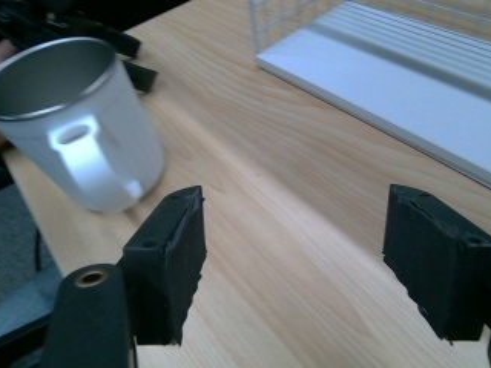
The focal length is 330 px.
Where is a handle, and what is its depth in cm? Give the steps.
Position in the image: (109, 192)
Opposite edges: (66, 125), (123, 207)
Span in pixels = √((123 − 66)² + (207 − 125)²) = 100 px
True span ≈ 5.7 cm
Distance from the camera = focal length × true span / span in pixels = 330 × 5.7 / 100 = 18.8 cm
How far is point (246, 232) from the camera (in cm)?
23.8
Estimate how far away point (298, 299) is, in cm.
20.5
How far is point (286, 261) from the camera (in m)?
0.22
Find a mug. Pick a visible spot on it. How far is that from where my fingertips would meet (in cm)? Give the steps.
Where the fingertips would meet: at (294, 203), depth ≈ 11.2 cm
Mug: at (59, 86), depth ≈ 22.5 cm
Forward = object depth − fingertip depth = 22.5 − 11.2 = 11.3 cm
Right of the fingertips ≈ -15.1 cm
Down from the fingertips ≈ -7.3 cm
Distance = √(forward² + right² + down²) = √(11.3² + (-15.1)² + (-7.3)²) = 20.2 cm
